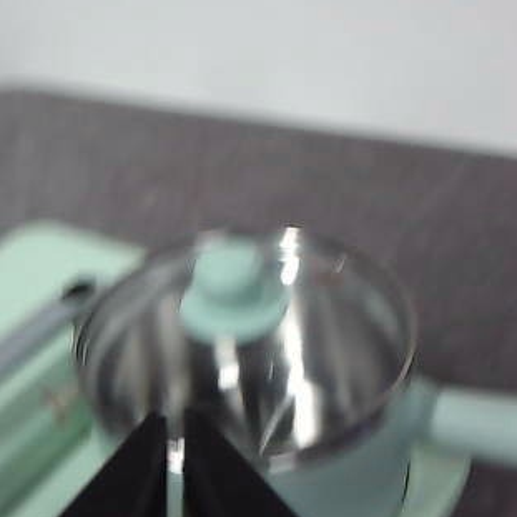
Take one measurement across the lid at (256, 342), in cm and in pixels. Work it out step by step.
Actual size: about 15.6 cm
Opposite edges: (93, 307), (405, 374)
Size in the image = sqrt((405 - 93)^2 + (374 - 307)^2) = 319 px
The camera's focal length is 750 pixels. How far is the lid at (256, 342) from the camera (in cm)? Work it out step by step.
Depth = focal length * actual size / size in the image = 750 * 15.6 / 319 = 36.7 cm
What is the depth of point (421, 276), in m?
0.591
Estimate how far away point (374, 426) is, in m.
0.302
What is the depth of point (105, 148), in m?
0.870
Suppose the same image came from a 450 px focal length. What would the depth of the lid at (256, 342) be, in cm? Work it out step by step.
Depth = focal length * actual size / size in the image = 450 * 15.6 / 319 = 22.0 cm
